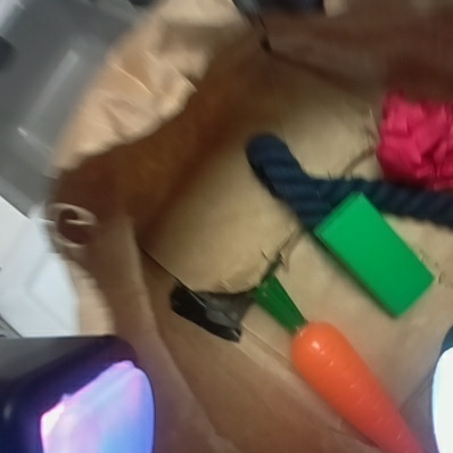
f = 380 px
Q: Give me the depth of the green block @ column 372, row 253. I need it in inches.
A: 7.2 in.
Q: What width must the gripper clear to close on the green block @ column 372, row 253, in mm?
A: 29 mm.
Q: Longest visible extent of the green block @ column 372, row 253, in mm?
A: 62 mm.
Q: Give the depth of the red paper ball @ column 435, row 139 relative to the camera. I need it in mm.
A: 174 mm.
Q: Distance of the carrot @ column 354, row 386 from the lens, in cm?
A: 18.0 cm.
